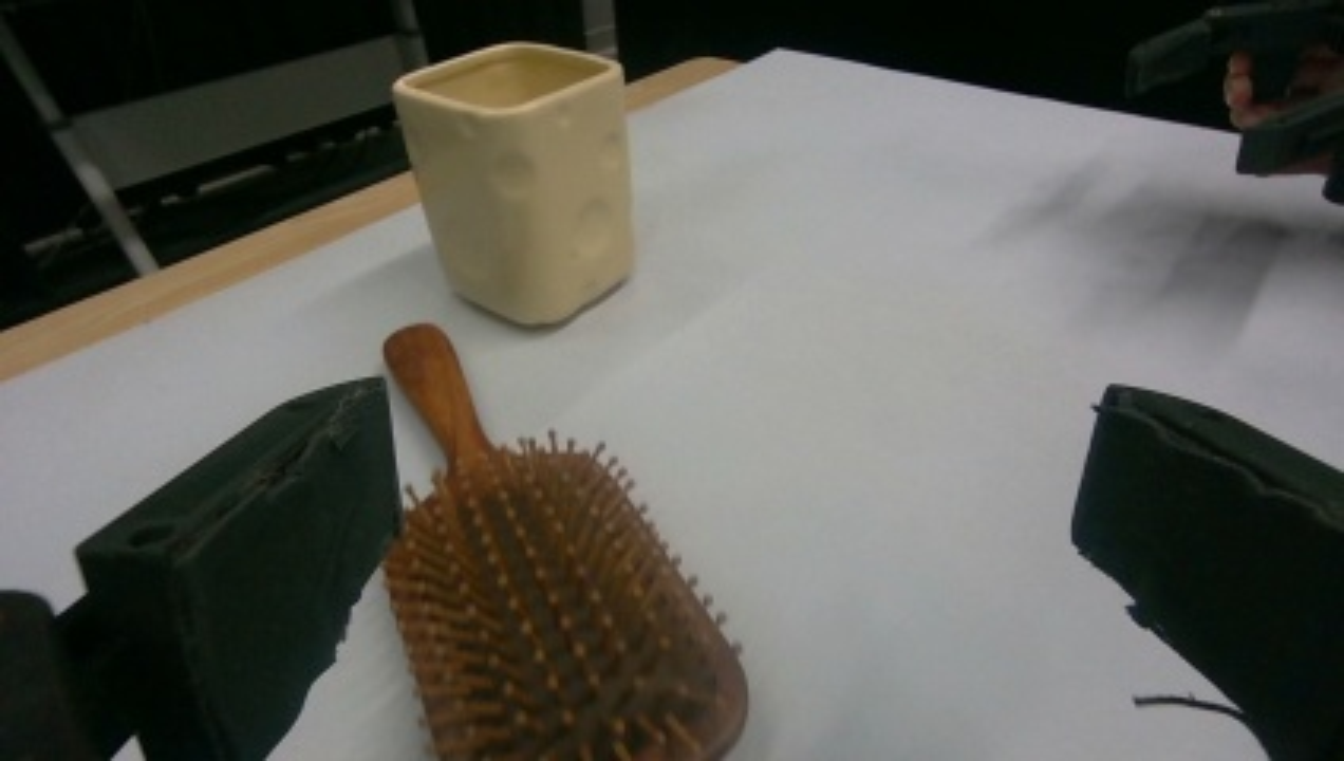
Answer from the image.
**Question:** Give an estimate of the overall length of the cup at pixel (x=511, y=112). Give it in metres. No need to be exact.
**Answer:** Around 0.14 m, longest side.

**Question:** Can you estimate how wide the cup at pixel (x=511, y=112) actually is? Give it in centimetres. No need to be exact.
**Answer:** 10 cm wide.

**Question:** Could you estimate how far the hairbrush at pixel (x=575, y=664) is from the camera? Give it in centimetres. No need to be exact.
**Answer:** Looks like 18 cm.

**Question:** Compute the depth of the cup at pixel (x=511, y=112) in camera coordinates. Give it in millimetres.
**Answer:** 272 mm, roughly.

